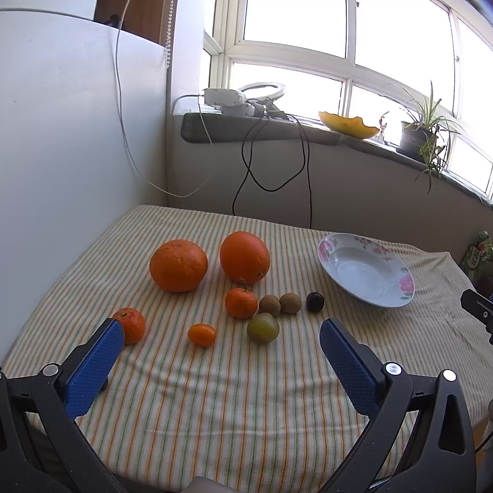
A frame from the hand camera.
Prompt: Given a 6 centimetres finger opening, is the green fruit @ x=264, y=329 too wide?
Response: No

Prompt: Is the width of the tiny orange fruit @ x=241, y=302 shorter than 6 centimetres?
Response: Yes

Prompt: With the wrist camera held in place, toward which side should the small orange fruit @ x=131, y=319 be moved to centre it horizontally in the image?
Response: Right

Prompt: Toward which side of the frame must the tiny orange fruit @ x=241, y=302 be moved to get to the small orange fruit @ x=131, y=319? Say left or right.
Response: Left

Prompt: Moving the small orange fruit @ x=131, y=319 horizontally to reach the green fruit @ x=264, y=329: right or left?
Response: Right

